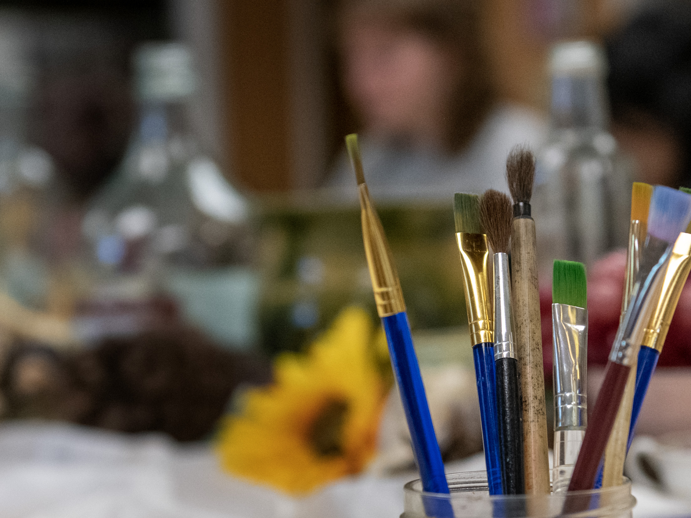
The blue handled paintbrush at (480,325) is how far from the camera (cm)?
42.1
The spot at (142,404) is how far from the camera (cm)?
96.2
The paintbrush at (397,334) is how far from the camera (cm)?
40.3
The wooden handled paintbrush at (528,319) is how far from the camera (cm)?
40.8
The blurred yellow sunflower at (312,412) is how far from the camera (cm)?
77.3
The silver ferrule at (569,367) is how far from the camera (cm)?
41.9
